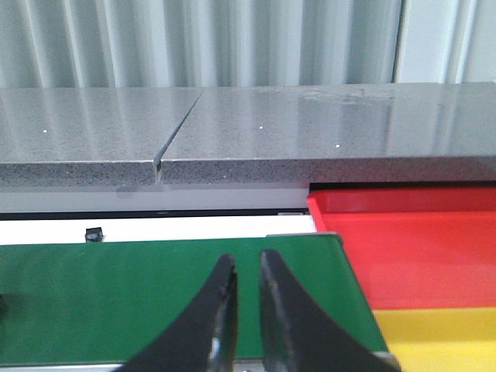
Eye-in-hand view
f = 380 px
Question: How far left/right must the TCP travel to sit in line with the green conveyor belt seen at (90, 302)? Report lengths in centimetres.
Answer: 12.7 centimetres left

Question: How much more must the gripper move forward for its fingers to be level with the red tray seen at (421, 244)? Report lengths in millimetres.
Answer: About 322 millimetres

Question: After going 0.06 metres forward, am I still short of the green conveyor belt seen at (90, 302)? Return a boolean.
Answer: True

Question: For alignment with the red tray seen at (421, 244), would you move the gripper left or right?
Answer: Right

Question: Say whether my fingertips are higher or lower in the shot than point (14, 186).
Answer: Lower

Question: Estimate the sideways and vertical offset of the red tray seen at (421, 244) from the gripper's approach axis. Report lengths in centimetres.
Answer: 22.0 centimetres right / 17.8 centimetres down

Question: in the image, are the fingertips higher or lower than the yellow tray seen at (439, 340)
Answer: Higher

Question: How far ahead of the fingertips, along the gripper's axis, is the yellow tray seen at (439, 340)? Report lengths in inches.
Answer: About 6.6 inches

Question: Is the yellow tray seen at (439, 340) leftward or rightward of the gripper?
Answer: Right

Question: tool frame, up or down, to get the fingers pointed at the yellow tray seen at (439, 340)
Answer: Down

